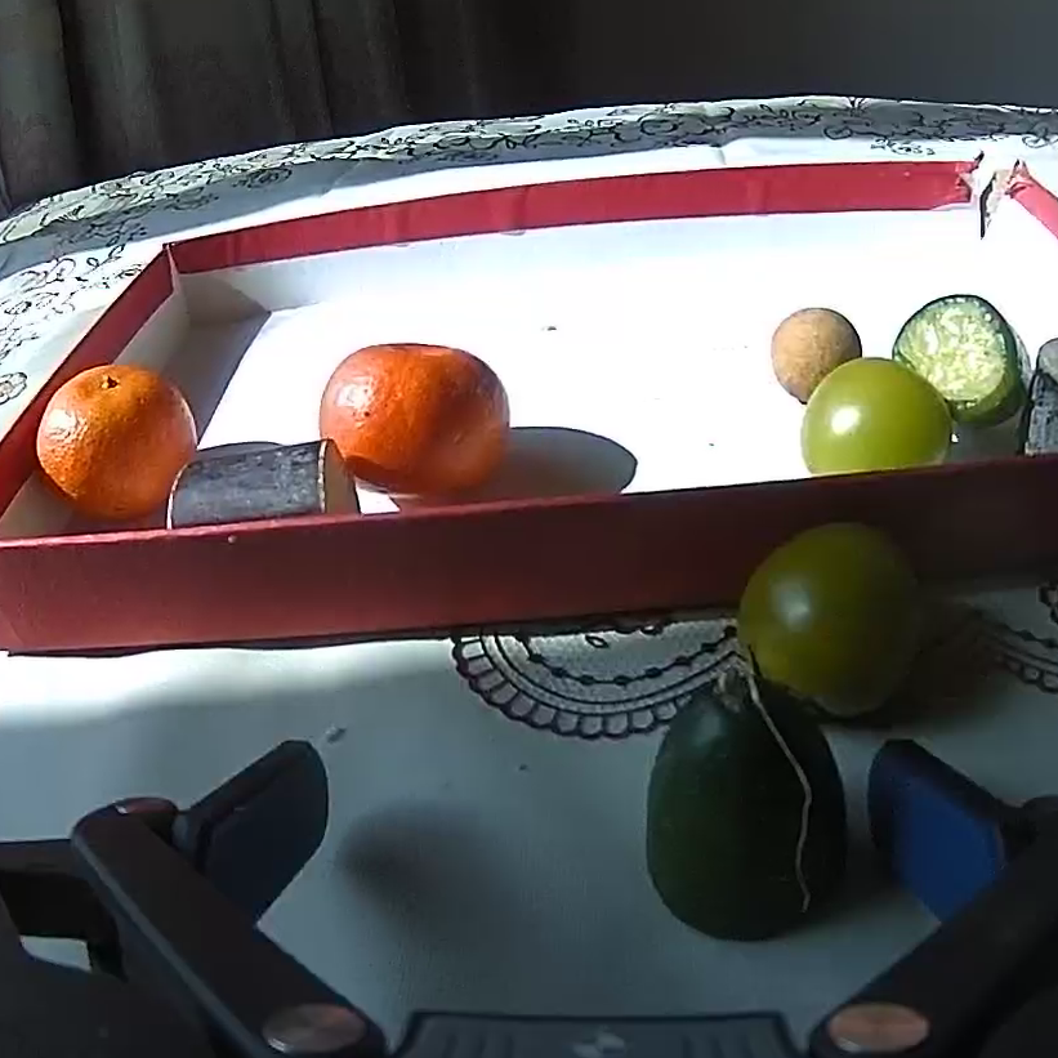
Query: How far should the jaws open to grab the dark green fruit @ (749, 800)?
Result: about 2.8 centimetres
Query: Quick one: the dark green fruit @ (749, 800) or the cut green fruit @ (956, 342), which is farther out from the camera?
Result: the cut green fruit
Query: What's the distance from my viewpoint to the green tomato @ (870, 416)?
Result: about 20.3 centimetres
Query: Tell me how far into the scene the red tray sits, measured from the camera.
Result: about 18.4 centimetres
